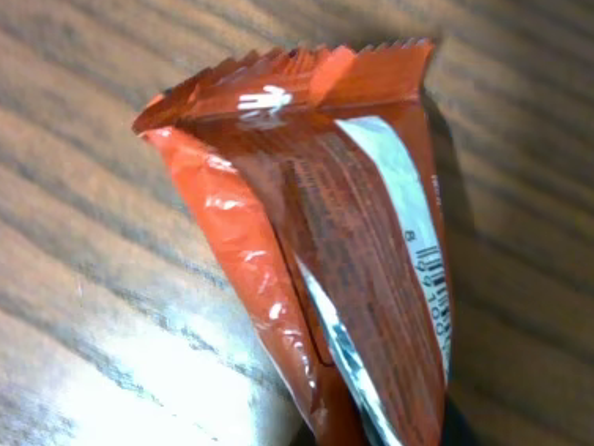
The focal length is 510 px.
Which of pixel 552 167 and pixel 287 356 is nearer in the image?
pixel 287 356

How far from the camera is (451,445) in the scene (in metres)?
0.065

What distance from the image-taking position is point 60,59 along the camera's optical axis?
0.108 meters

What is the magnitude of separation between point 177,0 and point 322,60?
3.8cm

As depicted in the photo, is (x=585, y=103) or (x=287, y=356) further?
(x=585, y=103)

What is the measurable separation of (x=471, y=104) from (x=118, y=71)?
6.9 cm

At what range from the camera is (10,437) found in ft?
0.354

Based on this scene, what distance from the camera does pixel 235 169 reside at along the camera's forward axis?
2.68 inches

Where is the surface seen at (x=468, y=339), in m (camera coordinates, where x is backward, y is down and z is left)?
(-0.096, 0.023, -0.034)

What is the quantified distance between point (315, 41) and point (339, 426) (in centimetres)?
7.1

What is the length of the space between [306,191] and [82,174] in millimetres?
58

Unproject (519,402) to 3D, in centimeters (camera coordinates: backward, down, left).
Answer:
(-9.4, 3.5, -4.4)

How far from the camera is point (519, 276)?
0.310ft

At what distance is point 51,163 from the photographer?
108mm

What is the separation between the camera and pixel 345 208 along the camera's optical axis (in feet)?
0.226

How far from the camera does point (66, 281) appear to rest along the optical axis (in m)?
0.107

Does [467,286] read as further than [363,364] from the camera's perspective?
Yes

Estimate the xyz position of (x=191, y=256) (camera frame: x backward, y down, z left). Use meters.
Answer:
(-0.104, 0.007, 0.020)

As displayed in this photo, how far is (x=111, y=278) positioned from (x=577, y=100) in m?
0.098

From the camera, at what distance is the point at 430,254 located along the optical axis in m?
0.072
